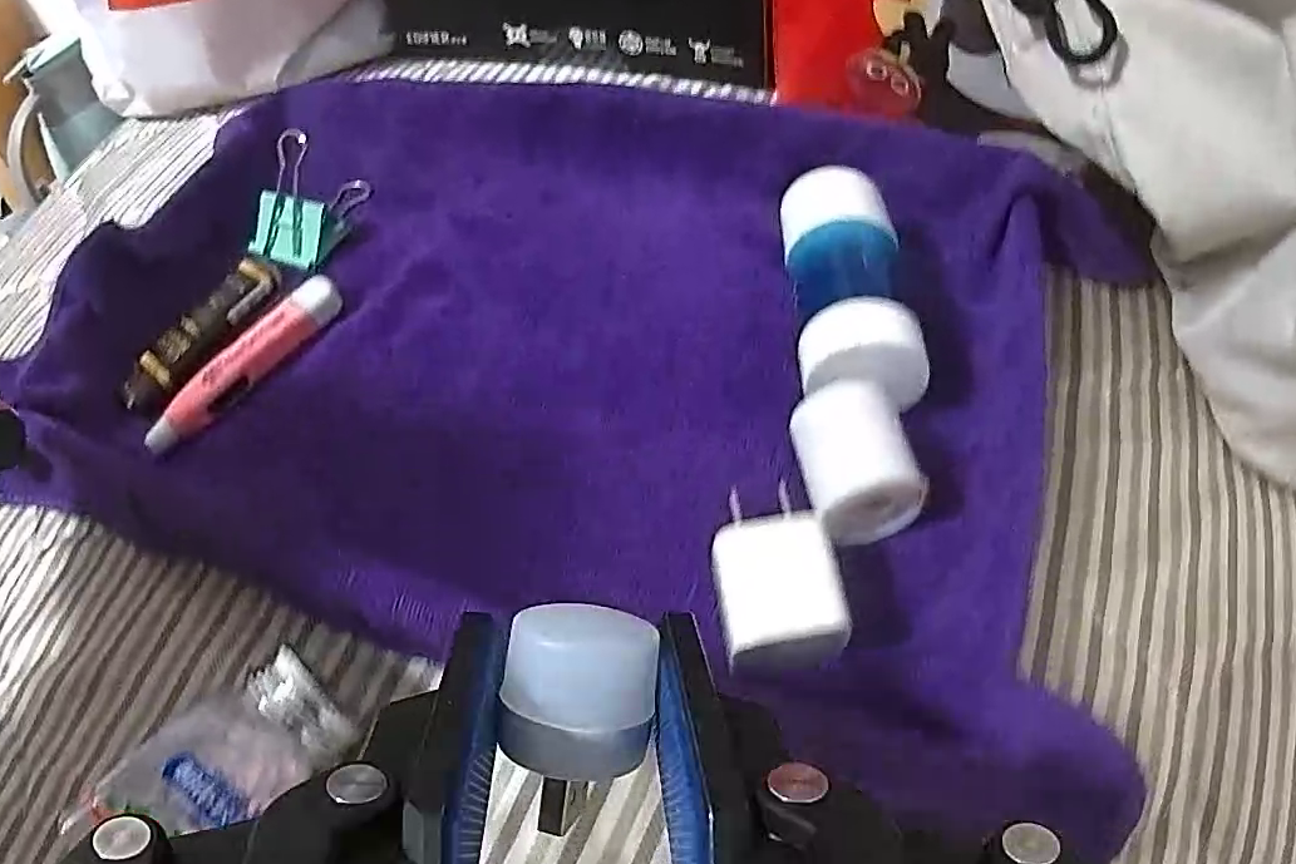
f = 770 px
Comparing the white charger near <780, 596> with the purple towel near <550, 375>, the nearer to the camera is the white charger.
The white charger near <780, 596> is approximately 28 mm in width.
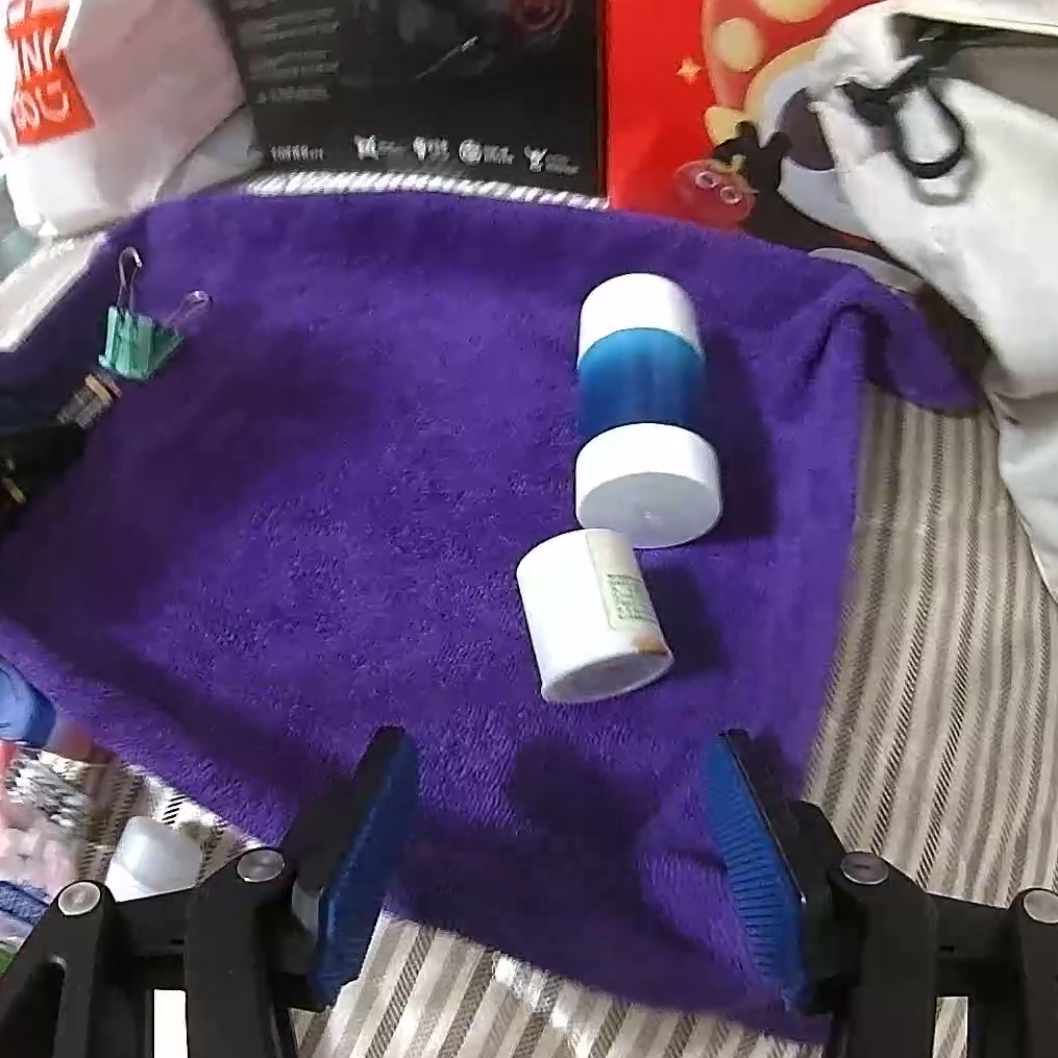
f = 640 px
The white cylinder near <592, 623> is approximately 27 mm in width.
